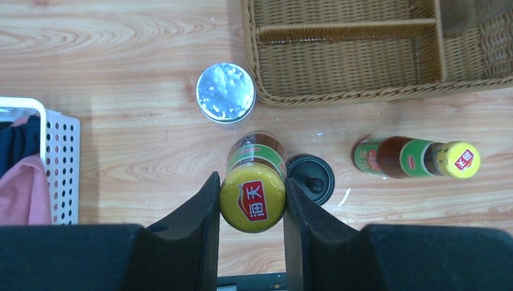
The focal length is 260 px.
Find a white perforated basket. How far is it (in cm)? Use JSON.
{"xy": [59, 147], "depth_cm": 33.6}
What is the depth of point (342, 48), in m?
0.40
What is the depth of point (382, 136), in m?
0.42
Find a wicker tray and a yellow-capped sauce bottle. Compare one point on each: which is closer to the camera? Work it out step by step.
Wicker tray: pixel (357, 51), depth ≈ 40.7 cm
Yellow-capped sauce bottle: pixel (251, 199), depth ≈ 12.2 cm
Depths: 12.2 < 40.7
Answer: yellow-capped sauce bottle
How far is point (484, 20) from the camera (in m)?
0.41
